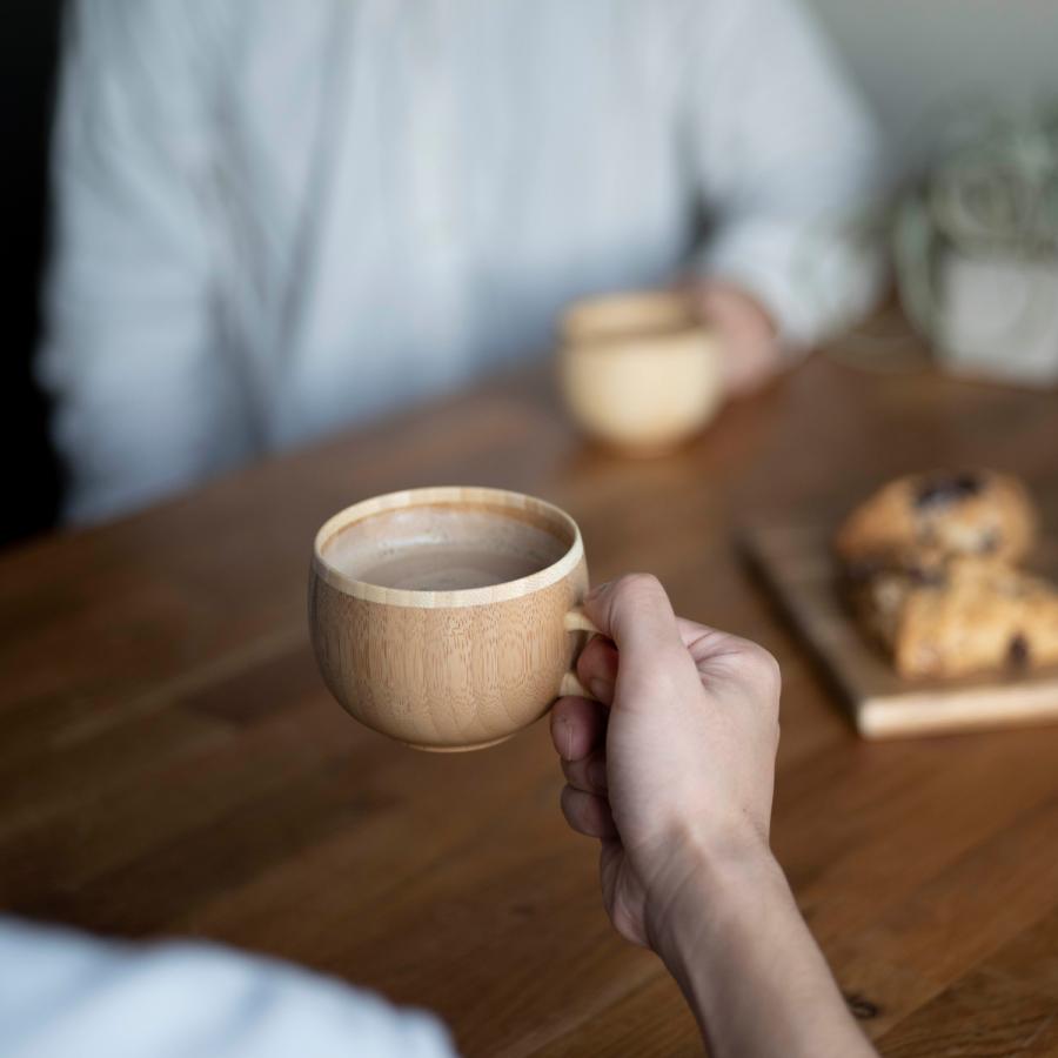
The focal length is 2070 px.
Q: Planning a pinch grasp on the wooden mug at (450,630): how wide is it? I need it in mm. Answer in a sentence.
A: To fit around the wooden mug at (450,630), the fingers should spread 82 millimeters.
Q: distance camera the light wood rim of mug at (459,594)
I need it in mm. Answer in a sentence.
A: The light wood rim of mug at (459,594) sits 603 millimeters from the camera.
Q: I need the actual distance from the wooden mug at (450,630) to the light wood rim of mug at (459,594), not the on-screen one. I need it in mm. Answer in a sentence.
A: The actual distance between the wooden mug at (450,630) and the light wood rim of mug at (459,594) is close to 11 millimeters.
